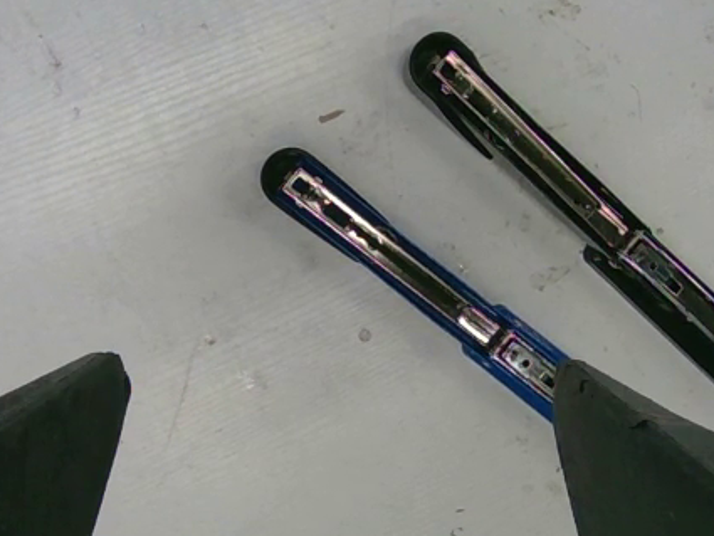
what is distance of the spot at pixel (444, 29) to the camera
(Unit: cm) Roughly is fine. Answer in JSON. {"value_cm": 35}
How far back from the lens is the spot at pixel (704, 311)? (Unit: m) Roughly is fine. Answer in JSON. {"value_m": 0.38}
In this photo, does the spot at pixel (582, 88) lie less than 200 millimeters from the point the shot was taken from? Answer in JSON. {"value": false}
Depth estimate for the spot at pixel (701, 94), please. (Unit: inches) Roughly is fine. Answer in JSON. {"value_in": 15}
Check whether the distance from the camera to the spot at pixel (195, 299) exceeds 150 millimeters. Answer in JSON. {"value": true}
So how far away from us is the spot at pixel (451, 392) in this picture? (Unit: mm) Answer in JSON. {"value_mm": 386}
